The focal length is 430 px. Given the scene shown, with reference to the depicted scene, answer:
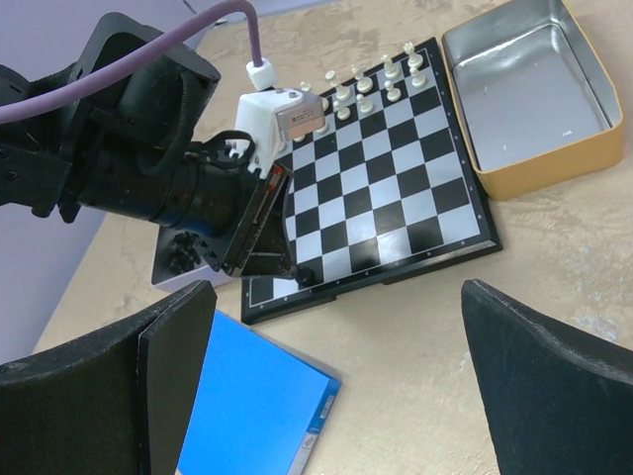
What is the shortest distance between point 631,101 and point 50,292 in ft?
2.783

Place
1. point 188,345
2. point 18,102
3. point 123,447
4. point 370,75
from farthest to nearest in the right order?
point 370,75 > point 18,102 > point 188,345 > point 123,447

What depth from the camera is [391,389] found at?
369 millimetres

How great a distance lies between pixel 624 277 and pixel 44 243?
0.802m

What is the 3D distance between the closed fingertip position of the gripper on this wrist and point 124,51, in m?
0.188

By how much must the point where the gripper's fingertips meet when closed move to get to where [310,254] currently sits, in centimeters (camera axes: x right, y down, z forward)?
(-1.3, 0.1, 31.1)

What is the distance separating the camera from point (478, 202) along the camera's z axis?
379 mm

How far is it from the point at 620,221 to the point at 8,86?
1.388 feet

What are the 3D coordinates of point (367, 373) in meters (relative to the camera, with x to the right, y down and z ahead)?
(0.047, 0.124, 0.387)

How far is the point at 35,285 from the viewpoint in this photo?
728 millimetres

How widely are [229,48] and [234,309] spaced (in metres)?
0.512

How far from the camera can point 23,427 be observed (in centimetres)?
6.3

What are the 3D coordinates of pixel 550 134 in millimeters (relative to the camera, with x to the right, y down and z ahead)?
(215, -95, 382)

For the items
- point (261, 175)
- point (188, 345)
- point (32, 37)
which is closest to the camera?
point (188, 345)

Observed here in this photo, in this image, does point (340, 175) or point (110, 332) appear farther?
point (340, 175)

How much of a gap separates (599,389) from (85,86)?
0.830 ft

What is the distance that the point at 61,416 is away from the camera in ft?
0.231

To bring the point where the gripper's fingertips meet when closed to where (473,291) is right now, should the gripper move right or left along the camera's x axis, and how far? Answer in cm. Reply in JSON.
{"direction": "right", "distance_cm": 4.3}

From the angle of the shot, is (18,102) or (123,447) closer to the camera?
(123,447)

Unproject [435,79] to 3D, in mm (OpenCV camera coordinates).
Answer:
(132, -174, 467)

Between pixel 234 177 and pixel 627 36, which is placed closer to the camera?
pixel 234 177

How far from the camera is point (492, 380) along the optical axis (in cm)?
11.7

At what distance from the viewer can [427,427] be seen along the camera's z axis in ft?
1.111

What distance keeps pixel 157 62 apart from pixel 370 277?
0.253 metres

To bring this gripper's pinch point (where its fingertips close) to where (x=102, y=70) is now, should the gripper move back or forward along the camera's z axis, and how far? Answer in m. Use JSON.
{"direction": "forward", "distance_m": 0.078}

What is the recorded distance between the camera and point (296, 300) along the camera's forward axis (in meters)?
0.445

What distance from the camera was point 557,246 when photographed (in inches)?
13.45
